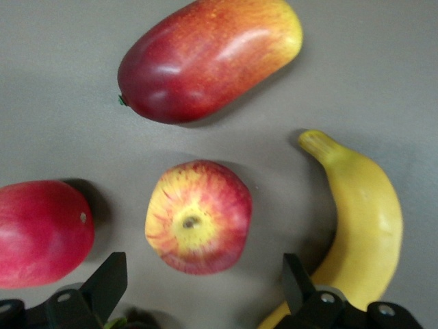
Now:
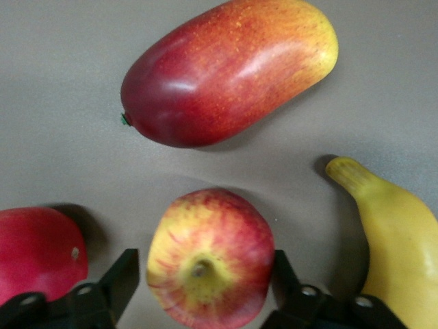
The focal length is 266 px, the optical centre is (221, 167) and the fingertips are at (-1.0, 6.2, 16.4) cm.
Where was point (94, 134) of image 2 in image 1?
[96, 116]
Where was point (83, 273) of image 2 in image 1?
[91, 235]
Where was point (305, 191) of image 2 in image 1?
[281, 161]
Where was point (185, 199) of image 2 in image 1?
[177, 167]
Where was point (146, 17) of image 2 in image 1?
[138, 10]
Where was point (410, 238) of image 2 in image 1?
[366, 195]
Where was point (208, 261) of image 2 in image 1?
[196, 216]
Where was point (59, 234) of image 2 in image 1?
[69, 200]
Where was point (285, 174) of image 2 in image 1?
[263, 147]
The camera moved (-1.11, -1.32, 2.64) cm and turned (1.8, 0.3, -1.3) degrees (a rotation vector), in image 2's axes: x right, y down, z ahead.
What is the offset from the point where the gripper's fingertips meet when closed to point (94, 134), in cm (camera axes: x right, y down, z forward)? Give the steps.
Match in image 1: (96, 116)
Lens distortion: small
Without the rotation = (96, 116) rotated by (-1.8, -0.3, 1.3) degrees = (96, 122)
Parallax in y = 122 − 134 = -12 px
Pixels from centre = 122 − 167 = -45 px
Depth = (focal length × move down − pixels from centre × move ahead) / parallax = (266 × (-1.32) − (-45) × 2.64) / (-12) = (-351.12 − (-118.8)) / (-12) = -232.32 / (-12) = 19.4 cm
Right of the camera = (x − centre x) × depth / focal length = (94 − 221) × 19.4 / 266 = -9.3 cm
Down from the camera = (y − centre y) × depth / focal length = (134 − 167) × 19.4 / 266 = -2.4 cm
From the fingertips = (right, down, depth) − fingertips = (-9.3, -2.4, 19.4) − (-1.0, 6.2, 16.4) = (-8.3, -8.6, 3.0) cm
Between the fingers? no
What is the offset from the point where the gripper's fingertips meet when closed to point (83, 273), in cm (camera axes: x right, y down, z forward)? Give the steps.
Match in image 1: (91, 235)
Lens distortion: small
Without the rotation = (91, 235) rotated by (-1.8, -0.3, 1.3) degrees = (87, 241)
Parallax in y = 241 − 273 = -32 px
Pixels from centre = 241 − 167 = 74 px
Depth = (focal length × move down − pixels from centre × move ahead) / parallax = (266 × (-1.32) − 74 × 2.64) / (-32) = (-351.12 − 195.36) / (-32) = -546.48 / (-32) = 17.1 cm
Right of the camera = (x − centre x) × depth / focal length = (83 − 221) × 17.1 / 266 = -8.9 cm
Down from the camera = (y − centre y) × depth / focal length = (273 − 167) × 17.1 / 266 = 6.8 cm
From the fingertips = (right, down, depth) − fingertips = (-8.9, 6.8, 17.1) − (-1.0, 6.2, 16.4) = (-7.9, 0.6, 0.7) cm
Between the fingers? no
